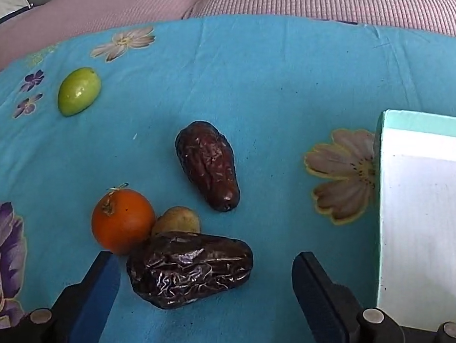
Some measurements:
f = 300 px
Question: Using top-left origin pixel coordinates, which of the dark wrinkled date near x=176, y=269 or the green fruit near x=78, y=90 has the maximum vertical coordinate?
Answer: the dark wrinkled date

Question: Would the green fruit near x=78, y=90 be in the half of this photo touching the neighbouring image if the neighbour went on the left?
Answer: yes

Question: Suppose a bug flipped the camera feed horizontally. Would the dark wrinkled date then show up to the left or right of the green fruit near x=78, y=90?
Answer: left

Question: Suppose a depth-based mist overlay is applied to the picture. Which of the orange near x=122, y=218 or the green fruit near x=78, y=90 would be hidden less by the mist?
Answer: the orange

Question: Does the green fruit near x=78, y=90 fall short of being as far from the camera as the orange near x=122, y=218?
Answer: no

